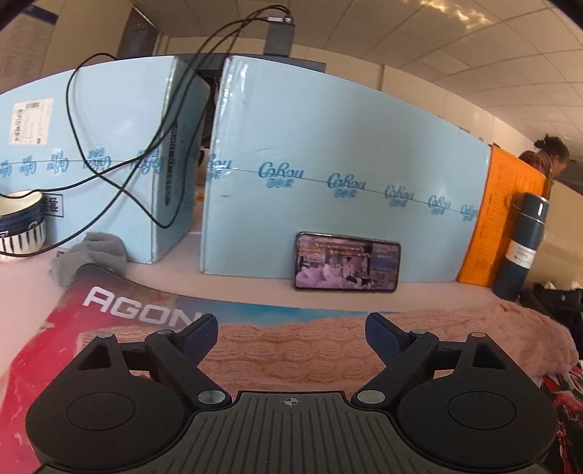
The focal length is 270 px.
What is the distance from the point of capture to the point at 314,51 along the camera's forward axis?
329.3 centimetres

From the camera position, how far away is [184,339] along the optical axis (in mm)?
102

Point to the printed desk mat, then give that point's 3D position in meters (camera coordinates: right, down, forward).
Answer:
[120, 303], at (-0.179, 0.054, 0.239)

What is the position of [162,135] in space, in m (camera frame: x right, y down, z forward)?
(-0.159, -0.142, 0.284)

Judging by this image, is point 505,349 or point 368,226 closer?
point 505,349

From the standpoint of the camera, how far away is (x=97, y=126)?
266mm

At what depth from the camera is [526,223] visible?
1.272ft

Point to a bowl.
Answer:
(22, 222)

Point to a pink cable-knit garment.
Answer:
[292, 350]

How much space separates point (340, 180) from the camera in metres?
0.341

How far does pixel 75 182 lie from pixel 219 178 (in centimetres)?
23.0

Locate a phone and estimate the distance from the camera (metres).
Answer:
[346, 261], 0.366 metres

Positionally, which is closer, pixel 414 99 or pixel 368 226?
pixel 368 226

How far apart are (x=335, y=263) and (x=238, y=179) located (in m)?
0.166

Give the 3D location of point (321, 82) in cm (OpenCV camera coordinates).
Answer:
(3.5, -20.8, 28.8)

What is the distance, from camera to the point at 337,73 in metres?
3.425

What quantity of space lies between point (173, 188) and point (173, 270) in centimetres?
11.7

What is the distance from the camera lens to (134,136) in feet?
0.908

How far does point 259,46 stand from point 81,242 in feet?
13.804

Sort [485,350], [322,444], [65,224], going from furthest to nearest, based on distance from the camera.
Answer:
[65,224] → [485,350] → [322,444]

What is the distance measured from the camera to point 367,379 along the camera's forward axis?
0.199 meters
